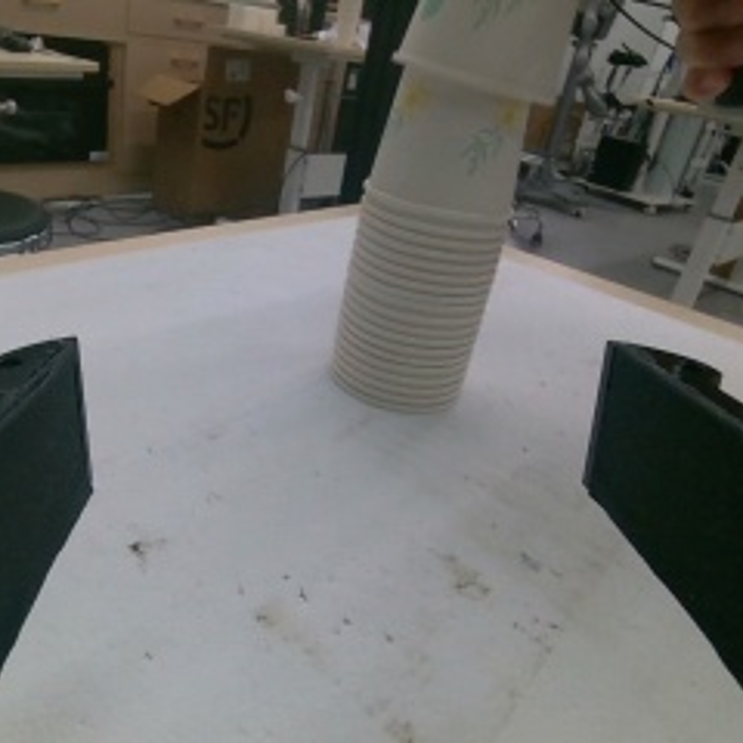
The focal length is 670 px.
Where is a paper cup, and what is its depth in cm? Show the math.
Position in the image: (453, 131)
Opposite edges: (388, 127), (518, 170)
Size in the image = sqrt((518 - 388)^2 + (170 - 127)^2) = 137 px
Physical size ≈ 6.1 cm
Distance = focal length * physical size / size in the image = 670 * 6.1 / 137 = 29.8 cm
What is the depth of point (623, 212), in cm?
417.5
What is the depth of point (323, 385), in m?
0.352
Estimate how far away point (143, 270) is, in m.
0.459
